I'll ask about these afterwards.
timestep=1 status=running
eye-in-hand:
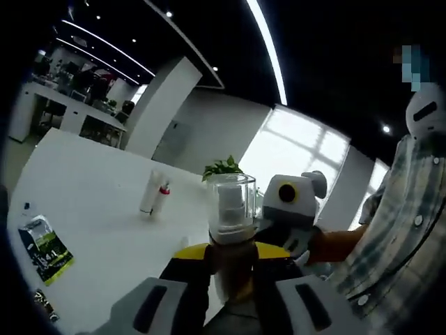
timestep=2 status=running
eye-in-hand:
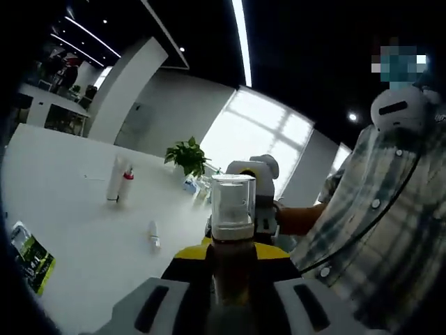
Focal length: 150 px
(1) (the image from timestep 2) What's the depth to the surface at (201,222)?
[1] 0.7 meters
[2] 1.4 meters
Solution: [1] 0.7 meters
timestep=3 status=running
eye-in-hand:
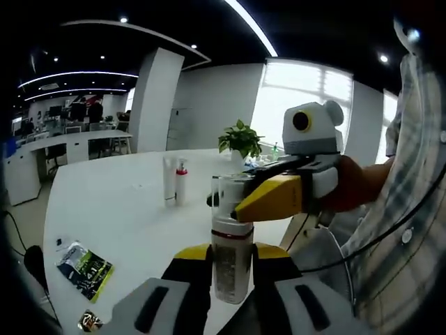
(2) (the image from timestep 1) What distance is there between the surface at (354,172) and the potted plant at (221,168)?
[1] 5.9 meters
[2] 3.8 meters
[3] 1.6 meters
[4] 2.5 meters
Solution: [4] 2.5 meters
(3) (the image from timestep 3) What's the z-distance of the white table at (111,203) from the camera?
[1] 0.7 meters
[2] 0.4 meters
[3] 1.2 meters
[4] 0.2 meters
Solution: [2] 0.4 meters
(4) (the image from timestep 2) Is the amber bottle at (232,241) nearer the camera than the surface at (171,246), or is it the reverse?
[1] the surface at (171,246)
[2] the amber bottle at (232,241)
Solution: [2] the amber bottle at (232,241)
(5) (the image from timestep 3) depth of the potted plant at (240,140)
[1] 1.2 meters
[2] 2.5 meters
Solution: [1] 1.2 meters
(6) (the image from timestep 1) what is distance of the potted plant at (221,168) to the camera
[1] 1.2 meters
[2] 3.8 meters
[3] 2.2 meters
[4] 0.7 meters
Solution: [1] 1.2 meters
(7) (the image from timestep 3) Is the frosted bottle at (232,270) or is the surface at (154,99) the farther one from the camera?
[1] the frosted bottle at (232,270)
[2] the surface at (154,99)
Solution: [2] the surface at (154,99)
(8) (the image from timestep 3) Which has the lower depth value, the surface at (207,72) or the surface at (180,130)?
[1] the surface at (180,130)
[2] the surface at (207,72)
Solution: [2] the surface at (207,72)
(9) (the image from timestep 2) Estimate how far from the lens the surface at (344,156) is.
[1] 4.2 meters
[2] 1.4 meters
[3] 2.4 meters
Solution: [3] 2.4 meters
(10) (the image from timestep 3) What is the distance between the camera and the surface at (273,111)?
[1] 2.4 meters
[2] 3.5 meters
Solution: [1] 2.4 meters
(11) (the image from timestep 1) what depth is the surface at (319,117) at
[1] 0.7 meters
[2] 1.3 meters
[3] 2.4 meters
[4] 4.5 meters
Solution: [3] 2.4 meters
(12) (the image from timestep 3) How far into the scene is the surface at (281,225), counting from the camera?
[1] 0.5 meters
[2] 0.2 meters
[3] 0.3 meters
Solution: [1] 0.5 meters
